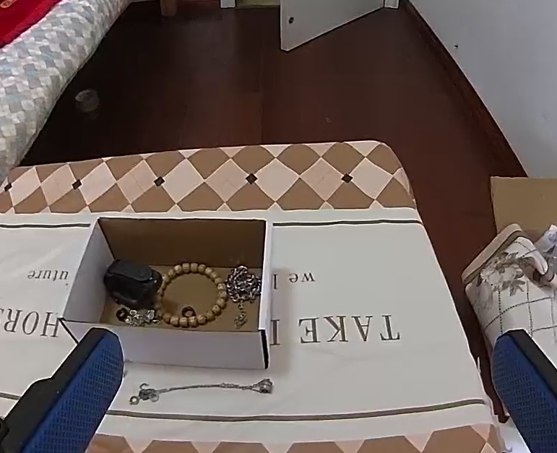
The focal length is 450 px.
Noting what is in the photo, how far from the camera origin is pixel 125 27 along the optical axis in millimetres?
2043

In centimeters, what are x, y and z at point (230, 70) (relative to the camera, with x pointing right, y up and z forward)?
(-19.6, 61.1, 167.6)

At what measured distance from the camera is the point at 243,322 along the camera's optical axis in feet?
1.403

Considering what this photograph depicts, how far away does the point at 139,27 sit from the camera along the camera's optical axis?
2031mm

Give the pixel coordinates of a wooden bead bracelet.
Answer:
(194, 296)

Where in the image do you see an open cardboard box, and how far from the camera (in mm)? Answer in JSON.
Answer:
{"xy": [165, 350], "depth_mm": 373}

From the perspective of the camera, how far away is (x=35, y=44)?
2.806 ft

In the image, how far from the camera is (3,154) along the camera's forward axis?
0.661 meters

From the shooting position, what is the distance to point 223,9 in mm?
2158

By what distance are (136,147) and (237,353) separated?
1124mm

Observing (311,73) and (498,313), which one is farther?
(311,73)

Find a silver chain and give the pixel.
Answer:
(243, 283)

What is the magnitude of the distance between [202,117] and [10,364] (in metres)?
1.176

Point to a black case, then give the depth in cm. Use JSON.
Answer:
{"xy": [129, 279], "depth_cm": 40.3}

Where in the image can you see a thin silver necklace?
(201, 388)

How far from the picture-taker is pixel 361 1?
6.440 ft

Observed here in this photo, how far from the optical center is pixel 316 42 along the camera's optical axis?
1835 mm

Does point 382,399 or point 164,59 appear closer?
point 382,399

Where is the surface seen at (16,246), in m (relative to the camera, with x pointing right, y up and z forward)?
(-0.333, -0.028, 0.496)

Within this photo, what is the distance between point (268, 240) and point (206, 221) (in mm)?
66

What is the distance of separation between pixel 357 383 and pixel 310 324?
0.251 feet
